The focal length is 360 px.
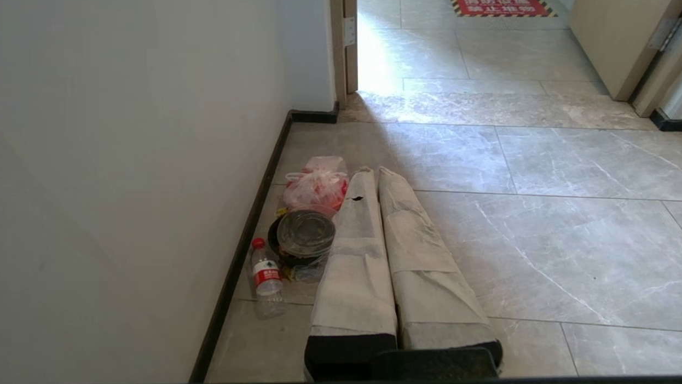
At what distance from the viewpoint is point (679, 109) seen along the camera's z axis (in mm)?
1236

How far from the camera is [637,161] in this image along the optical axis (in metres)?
1.174

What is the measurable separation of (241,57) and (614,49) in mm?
1516

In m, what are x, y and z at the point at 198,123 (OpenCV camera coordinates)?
(-0.279, -0.134, 0.707)

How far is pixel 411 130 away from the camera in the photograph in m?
1.353

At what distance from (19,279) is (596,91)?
188.7 centimetres

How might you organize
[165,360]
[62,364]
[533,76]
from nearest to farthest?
[62,364] → [165,360] → [533,76]

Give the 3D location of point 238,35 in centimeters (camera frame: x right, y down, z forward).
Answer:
(-24.7, -37.9, 87.4)

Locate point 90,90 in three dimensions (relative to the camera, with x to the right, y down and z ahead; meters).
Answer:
(-0.307, -0.124, 0.440)

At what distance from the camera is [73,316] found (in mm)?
427

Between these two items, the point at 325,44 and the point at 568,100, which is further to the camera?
the point at 568,100

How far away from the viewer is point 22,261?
364 mm

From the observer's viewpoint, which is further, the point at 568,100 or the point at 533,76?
the point at 533,76

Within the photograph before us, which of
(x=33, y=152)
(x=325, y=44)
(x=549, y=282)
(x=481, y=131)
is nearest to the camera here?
(x=33, y=152)

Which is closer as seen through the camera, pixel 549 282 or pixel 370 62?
pixel 549 282

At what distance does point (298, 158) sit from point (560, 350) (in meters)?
0.923

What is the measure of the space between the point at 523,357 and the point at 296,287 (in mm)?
527

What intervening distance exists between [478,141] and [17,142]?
4.079 feet

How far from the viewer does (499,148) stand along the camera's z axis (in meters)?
1.249

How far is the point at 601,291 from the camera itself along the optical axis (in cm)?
83.9

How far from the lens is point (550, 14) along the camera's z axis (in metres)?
2.205

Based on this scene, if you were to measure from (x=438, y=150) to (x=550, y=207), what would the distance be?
0.396m

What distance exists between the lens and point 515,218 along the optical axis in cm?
101.5
